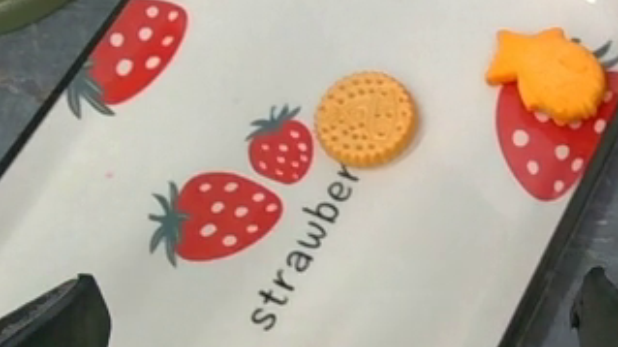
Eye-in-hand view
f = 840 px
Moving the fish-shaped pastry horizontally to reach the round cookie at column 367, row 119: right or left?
Left

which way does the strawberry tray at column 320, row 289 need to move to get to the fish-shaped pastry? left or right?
Right

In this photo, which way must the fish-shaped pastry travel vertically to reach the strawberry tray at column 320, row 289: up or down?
Down

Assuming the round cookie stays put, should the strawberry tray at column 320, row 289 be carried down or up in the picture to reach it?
Up

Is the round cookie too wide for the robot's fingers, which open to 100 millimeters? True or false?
False

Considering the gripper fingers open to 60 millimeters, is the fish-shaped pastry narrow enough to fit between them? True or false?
True

